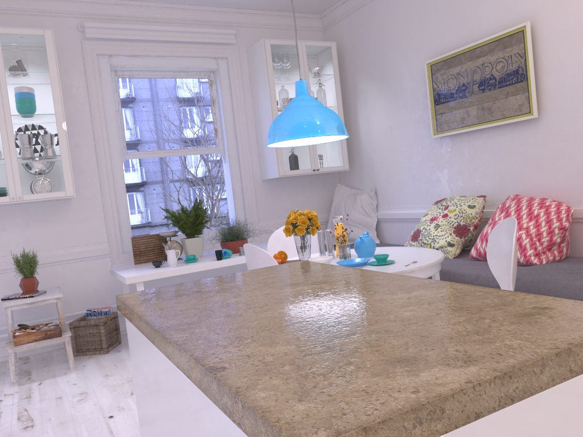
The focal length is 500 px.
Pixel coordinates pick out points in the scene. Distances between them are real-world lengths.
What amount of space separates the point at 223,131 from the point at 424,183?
2.04 m

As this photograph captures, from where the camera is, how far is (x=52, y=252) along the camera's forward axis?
425 centimetres

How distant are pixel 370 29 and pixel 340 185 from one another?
5.13 ft

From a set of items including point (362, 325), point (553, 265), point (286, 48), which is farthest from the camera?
point (286, 48)

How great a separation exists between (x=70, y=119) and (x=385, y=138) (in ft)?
9.29

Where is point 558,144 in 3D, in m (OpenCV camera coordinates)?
(1.74, -0.48, 3.29)

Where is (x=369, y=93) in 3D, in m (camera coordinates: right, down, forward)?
(0.76, -1.23, 4.95)

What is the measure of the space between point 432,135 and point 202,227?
6.75ft

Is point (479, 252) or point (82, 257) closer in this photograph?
point (479, 252)

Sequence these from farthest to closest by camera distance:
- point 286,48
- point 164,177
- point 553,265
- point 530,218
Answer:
point 164,177 → point 286,48 → point 530,218 → point 553,265

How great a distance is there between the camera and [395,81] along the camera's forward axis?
15.1 ft

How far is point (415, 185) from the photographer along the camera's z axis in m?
4.53

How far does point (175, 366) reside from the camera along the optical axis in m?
0.95

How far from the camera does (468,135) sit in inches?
155

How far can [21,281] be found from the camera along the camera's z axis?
3.73 metres

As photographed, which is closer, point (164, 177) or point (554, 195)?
point (554, 195)

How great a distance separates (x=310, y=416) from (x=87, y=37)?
4499mm

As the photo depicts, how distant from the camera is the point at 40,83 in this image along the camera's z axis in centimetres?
386

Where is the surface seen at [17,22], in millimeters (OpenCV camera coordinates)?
(-2247, -1608, 4139)

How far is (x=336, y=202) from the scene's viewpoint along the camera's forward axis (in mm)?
5355

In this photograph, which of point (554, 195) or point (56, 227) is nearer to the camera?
point (554, 195)

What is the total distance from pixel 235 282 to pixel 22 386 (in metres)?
2.64

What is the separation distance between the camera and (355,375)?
2.23 feet
